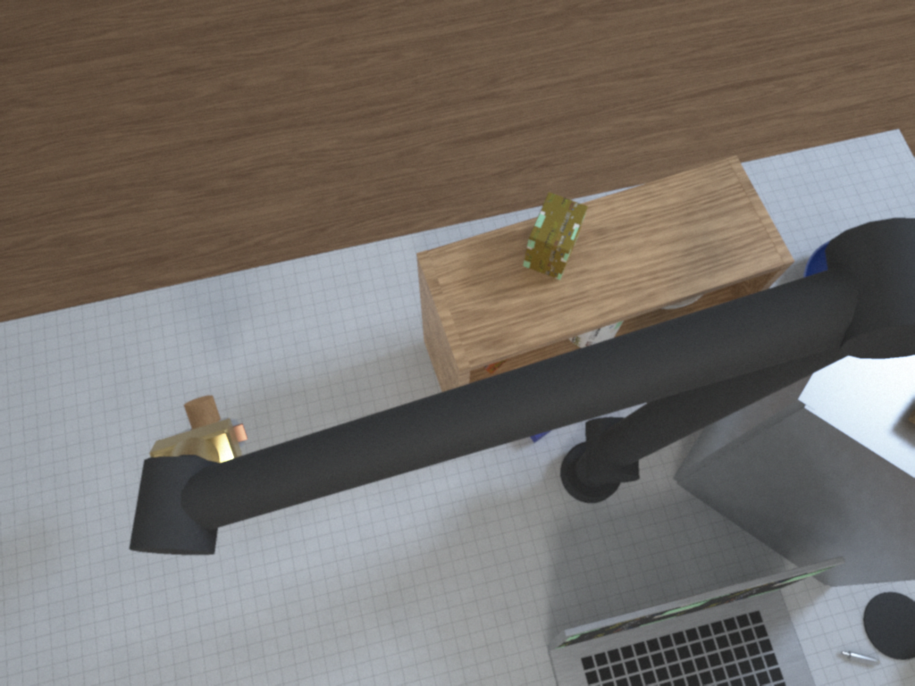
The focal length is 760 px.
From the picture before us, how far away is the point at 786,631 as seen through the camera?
3.486 ft

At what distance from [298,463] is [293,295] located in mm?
694

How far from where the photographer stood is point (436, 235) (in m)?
1.283

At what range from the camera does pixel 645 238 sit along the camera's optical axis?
93.7cm

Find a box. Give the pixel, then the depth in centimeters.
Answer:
[554,235], 85.1 centimeters

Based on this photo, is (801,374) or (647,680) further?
(647,680)

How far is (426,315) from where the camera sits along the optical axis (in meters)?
1.044

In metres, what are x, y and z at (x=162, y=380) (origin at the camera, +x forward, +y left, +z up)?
(1.190, 0.462, -0.058)

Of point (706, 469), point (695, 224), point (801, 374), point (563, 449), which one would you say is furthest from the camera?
point (563, 449)

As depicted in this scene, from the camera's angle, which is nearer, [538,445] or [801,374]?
[801,374]

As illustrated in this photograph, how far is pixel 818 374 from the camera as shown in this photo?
744mm

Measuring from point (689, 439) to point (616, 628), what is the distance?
34.1 cm

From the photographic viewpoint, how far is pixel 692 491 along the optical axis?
1129mm

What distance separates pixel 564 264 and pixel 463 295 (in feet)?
0.409

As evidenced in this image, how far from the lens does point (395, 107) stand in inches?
97.28

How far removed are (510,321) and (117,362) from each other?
0.674m

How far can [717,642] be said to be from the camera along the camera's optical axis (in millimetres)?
1056

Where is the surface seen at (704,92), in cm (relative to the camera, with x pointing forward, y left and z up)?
(250.6, -81.5, 82.7)
